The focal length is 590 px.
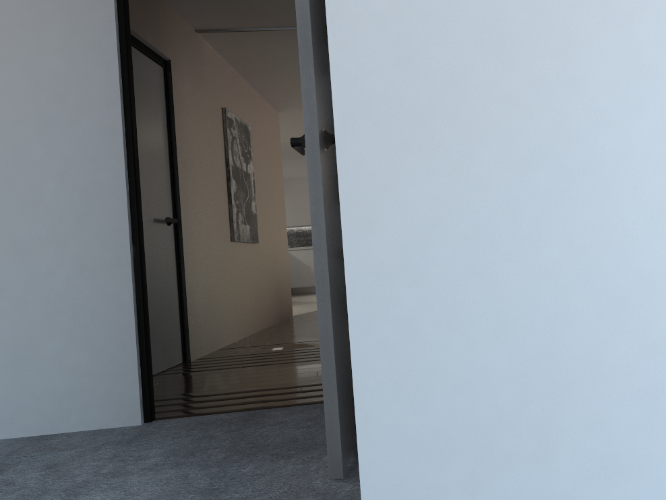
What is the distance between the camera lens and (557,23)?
3.32 ft

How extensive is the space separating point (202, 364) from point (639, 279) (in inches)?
136

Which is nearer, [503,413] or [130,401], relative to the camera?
[503,413]

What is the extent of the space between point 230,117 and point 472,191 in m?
4.63

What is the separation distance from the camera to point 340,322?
5.93 feet

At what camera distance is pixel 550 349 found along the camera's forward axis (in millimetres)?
1006

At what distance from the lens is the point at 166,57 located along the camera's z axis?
13.8 ft

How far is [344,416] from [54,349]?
1.39 m

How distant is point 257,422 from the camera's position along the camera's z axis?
2.38 m

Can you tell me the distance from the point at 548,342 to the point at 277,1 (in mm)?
3893

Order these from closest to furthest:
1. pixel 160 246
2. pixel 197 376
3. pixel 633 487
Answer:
1. pixel 633 487
2. pixel 197 376
3. pixel 160 246

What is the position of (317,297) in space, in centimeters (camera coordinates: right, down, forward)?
(-4, 13, 167)

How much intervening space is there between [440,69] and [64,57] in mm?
2043

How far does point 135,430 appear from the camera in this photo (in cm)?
245

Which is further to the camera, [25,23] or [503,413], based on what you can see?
[25,23]

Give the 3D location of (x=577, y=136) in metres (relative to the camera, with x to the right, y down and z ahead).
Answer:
(0.43, -0.20, 1.00)

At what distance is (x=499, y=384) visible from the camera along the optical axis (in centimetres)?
102

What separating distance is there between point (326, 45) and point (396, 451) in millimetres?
1371

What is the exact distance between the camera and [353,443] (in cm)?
188

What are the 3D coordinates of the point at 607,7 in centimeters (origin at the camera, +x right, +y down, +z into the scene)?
(48, -43, 100)

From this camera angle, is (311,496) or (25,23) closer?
(311,496)

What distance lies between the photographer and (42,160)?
8.36ft

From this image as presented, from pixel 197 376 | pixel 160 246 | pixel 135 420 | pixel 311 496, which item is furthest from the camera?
pixel 160 246
